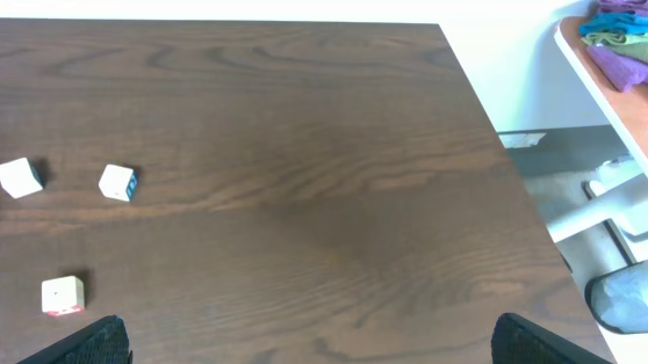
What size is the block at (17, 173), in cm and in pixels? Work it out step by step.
Physical size ≈ 4.0 cm
Edges: (13, 161), (24, 195)
Size in the image = sqrt((24 - 13)^2 + (195 - 161)^2) = 36 px
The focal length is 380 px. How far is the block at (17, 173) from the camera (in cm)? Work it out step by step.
Distance = focal length * physical size / size in the image = 380 * 4.0 / 36 = 42.2 cm
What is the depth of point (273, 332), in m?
0.432
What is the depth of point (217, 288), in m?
0.440
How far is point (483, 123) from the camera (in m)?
0.653
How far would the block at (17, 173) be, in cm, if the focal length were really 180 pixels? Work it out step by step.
Distance = focal length * physical size / size in the image = 180 * 4.0 / 36 = 20.0 cm
